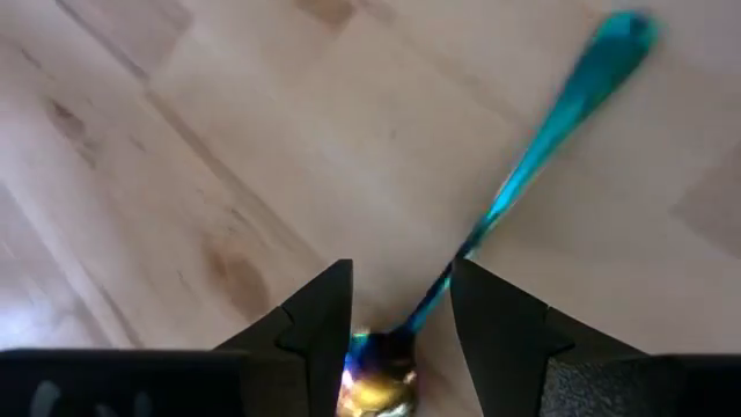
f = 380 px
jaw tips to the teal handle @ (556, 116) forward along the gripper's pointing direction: 2.2 cm
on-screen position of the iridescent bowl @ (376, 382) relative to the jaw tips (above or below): Below
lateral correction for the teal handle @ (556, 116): Right
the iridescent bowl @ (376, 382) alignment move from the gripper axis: Left by 0.9 cm, down by 3.5 cm
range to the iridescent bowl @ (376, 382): 11.8 cm
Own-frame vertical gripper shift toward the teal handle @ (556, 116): Up
